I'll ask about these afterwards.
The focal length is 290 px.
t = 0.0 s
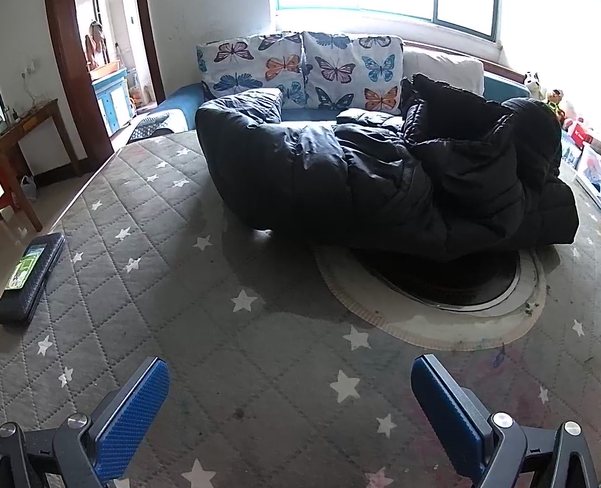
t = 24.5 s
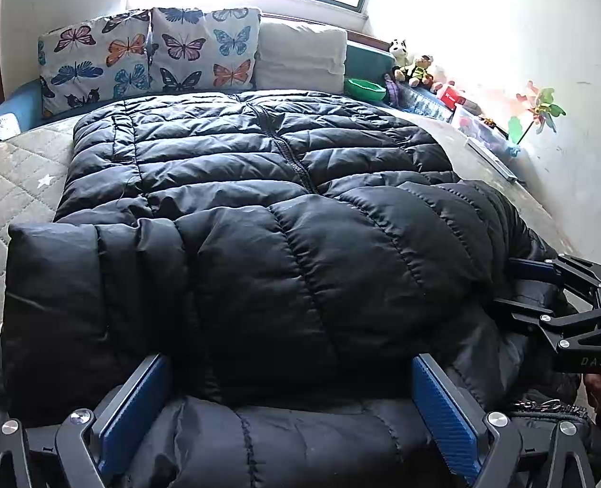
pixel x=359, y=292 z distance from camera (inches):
5.4
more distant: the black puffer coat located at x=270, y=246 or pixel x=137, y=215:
pixel x=137, y=215
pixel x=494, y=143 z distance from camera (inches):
46.7
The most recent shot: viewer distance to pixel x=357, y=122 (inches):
13.6
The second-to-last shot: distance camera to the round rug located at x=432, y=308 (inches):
10.0
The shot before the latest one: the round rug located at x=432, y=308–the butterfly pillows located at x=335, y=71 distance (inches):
60.5
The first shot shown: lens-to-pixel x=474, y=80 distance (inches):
53.5
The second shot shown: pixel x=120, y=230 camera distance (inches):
5.0
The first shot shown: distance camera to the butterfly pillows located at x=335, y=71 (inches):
55.6
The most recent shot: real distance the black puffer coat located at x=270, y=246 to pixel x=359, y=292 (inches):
1.9
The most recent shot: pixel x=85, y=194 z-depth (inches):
6.5
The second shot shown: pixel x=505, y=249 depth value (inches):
7.9
